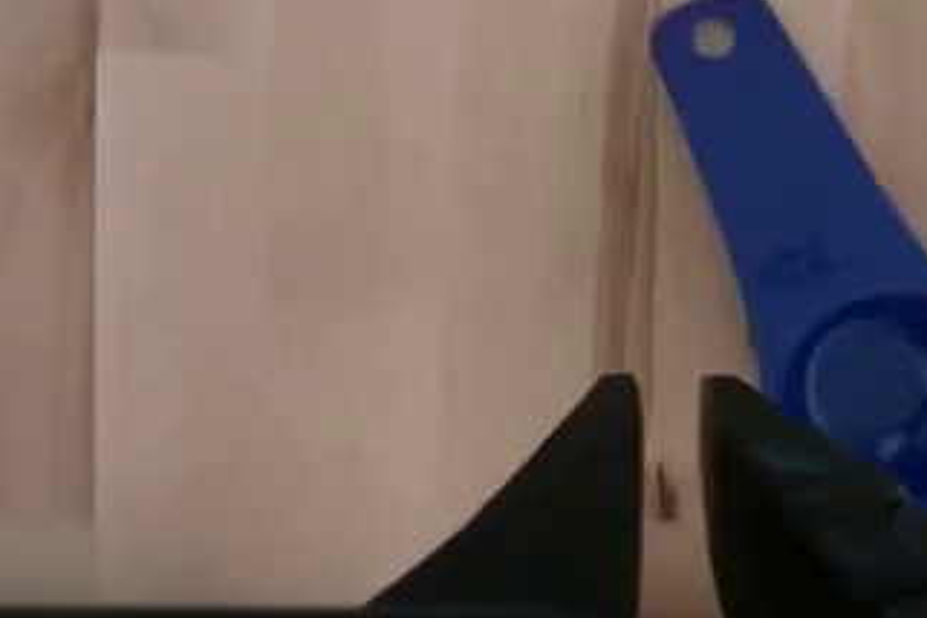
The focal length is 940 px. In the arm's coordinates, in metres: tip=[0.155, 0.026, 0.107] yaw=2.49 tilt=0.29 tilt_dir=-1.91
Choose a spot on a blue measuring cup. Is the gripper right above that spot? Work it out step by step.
Blue measuring cup: pixel (859, 301)
Spot straight below the gripper: (676, 281)
Offset right in the picture ≈ 0.040 m
Offset up in the picture ≈ -0.002 m
Picture right, in the arm's axes = (cos(yaw), sin(yaw)) = (cos(2.49), sin(2.49)) = (-0.795, 0.606)
Picture up, in the arm's axes = (-sin(yaw), cos(yaw)) = (-0.606, -0.795)
Move = offset right × picture right + offset up × picture up = 0.040 × (-0.795, 0.606) + (-0.002) × (-0.606, -0.795) = (-0.031, 0.026) m
New position = tip + move = (0.155, 0.026) + (-0.031, 0.026) = (0.124, 0.052) m
Distance to move = √((-0.031)² + 0.026²) = 0.040 m
Lined up (within 0.02 m)? 0.040 ≥ 0.02, so no
